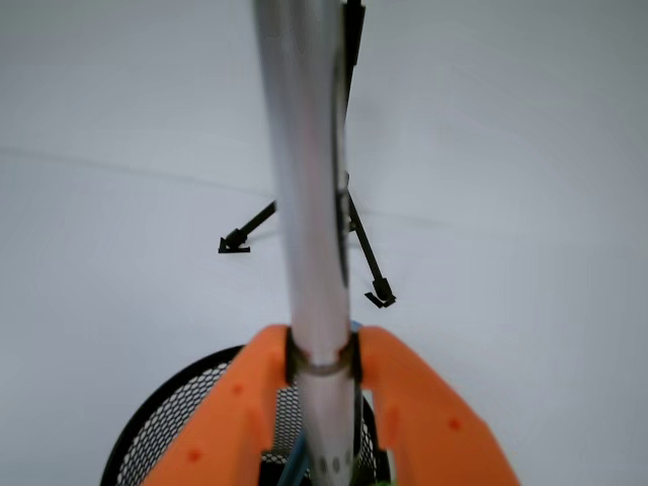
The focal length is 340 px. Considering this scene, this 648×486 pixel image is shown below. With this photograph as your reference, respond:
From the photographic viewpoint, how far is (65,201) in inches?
15.36

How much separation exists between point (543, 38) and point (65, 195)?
0.544 meters

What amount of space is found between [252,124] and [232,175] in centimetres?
7.3

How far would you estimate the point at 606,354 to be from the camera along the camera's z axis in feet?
1.000

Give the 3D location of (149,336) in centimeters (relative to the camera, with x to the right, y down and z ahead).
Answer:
(-14.3, 6.7, 26.7)

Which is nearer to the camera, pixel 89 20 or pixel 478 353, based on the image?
pixel 478 353

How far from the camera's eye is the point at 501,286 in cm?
36.8

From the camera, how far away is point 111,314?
280 mm

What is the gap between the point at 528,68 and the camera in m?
0.358

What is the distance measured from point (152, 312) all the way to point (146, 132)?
0.858 ft

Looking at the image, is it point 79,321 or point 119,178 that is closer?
point 79,321

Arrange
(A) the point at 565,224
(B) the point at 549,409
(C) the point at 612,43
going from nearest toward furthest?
(B) the point at 549,409, (C) the point at 612,43, (A) the point at 565,224

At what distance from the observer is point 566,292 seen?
14.56 inches

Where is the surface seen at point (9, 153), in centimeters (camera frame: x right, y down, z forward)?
(-44.4, -13.1, 46.4)

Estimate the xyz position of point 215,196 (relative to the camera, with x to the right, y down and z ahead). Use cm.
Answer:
(-15.3, -6.7, 44.1)

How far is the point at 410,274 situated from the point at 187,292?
220mm

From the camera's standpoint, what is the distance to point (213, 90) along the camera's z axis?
0.401 meters

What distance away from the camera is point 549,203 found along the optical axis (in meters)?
0.426

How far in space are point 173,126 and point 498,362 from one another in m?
0.437

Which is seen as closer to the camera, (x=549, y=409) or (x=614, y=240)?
(x=549, y=409)

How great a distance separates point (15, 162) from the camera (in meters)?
0.450

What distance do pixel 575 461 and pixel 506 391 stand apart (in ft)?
0.187

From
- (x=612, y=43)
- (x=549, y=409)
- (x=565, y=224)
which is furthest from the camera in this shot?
(x=565, y=224)
